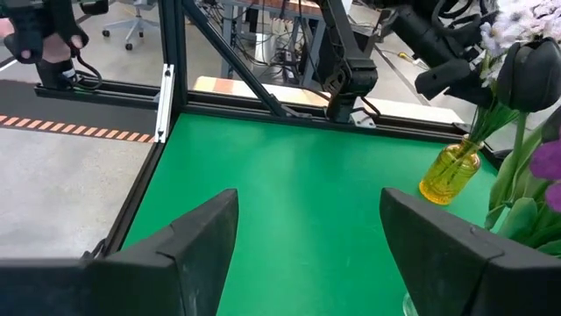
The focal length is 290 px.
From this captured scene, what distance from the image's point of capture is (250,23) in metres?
3.135

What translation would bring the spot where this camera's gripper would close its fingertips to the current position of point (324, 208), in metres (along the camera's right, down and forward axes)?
(0.066, 0.070, 0.367)

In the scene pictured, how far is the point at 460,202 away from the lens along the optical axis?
54.3 centimetres

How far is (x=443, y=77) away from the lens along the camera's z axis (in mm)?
379

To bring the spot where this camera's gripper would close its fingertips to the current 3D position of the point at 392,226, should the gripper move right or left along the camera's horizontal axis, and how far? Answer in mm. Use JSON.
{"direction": "right", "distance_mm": 28}

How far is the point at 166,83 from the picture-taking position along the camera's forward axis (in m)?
0.550

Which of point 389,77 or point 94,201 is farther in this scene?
point 389,77

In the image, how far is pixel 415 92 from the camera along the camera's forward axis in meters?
3.022

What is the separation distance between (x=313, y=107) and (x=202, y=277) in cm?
64.1

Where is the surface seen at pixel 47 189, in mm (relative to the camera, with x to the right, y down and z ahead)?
(-1152, 167, 1397)

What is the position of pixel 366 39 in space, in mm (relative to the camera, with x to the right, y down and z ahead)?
(745, -988, 2393)

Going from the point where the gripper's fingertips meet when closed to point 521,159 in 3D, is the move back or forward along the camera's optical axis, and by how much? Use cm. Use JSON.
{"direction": "forward", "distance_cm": 12.1}

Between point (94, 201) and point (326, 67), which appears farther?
point (326, 67)

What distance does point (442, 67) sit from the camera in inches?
14.97

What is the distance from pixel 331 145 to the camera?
24.14 inches

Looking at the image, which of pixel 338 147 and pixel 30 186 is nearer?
pixel 338 147

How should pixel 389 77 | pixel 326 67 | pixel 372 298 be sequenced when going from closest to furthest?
pixel 372 298 → pixel 326 67 → pixel 389 77

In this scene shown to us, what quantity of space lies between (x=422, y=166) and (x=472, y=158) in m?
0.127

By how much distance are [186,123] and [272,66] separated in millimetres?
2032

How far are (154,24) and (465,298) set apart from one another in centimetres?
356.6

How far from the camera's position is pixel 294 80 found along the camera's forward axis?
7.934 feet

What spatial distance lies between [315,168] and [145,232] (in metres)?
0.311

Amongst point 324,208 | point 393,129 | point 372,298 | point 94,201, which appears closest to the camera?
point 372,298

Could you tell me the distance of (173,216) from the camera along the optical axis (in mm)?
417

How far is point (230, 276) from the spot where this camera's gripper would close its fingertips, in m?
0.299

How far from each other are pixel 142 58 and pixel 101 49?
0.403 m

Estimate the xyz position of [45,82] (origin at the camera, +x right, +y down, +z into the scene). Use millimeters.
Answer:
(-480, -151, 575)
